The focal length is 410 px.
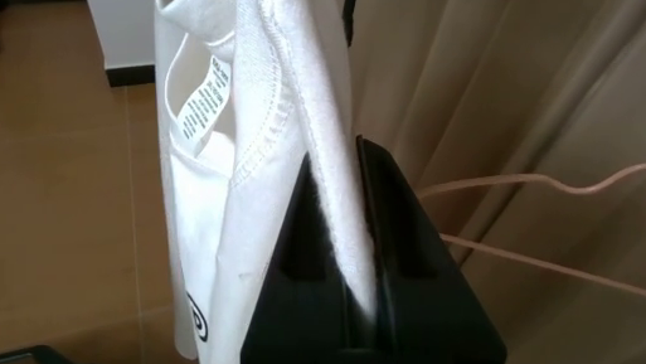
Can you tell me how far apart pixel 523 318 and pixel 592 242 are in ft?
0.905

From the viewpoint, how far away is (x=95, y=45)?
1890 mm

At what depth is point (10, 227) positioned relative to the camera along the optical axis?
49.55 inches

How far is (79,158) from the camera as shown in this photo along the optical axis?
1.459 m

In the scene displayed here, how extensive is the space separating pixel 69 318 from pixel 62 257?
198 millimetres

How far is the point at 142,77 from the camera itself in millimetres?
1713

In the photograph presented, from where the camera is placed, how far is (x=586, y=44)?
22.00 inches

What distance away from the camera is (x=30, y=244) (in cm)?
123.0

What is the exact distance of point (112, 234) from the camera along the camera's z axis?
127.9 cm

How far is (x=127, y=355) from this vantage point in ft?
3.522

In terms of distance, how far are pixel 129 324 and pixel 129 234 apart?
290mm

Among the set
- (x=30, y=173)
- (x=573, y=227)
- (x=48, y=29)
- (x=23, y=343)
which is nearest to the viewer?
(x=573, y=227)

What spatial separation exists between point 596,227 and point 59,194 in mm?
1505

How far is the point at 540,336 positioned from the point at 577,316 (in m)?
0.128

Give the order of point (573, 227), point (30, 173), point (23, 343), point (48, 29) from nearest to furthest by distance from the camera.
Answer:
point (573, 227)
point (23, 343)
point (30, 173)
point (48, 29)

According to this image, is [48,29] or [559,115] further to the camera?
[48,29]

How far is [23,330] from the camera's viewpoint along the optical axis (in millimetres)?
1081

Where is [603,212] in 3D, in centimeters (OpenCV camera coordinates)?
(43.8, 4.7, 63.2)

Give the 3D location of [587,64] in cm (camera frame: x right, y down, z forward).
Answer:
(37.2, -16.5, 56.3)

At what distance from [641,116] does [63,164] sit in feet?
5.351

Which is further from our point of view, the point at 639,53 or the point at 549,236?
the point at 549,236

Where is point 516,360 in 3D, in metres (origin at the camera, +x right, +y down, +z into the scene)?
(0.437, 0.402, 0.922)

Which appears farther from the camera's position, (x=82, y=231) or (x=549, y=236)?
(x=82, y=231)
